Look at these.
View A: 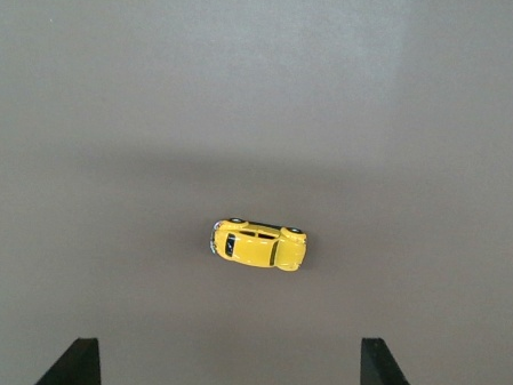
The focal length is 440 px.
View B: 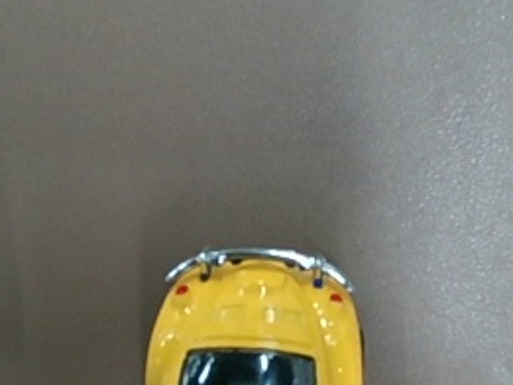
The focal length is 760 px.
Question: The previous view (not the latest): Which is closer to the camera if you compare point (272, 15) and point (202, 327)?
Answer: Point (272, 15) is closest.

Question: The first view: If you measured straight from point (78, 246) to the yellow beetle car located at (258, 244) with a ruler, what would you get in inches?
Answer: That's roughly 8.7 in.

